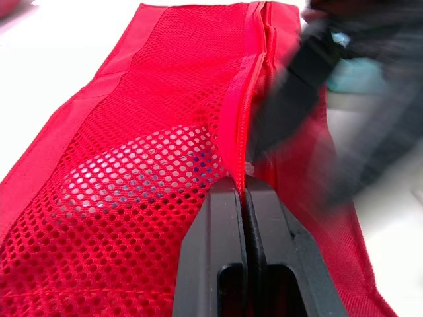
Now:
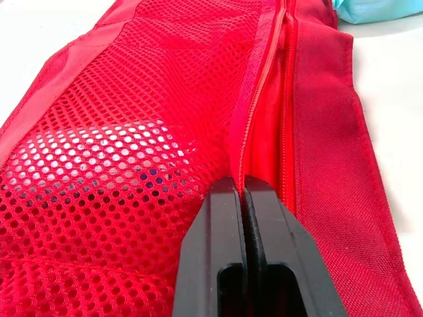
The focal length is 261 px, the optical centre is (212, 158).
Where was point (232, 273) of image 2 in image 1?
on the gripper
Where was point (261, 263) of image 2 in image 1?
on the gripper
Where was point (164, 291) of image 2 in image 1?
on the gripper
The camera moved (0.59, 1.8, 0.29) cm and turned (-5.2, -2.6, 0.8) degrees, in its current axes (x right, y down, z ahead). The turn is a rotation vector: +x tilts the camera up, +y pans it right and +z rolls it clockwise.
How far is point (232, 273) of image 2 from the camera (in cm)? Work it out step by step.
Match in image 1: it moves with the camera, so can't triangulate
Estimated depth ≈ 5.7 cm
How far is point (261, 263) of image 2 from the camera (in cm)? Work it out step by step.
Match in image 1: it moves with the camera, so can't triangulate
Estimated depth ≈ 5.9 cm
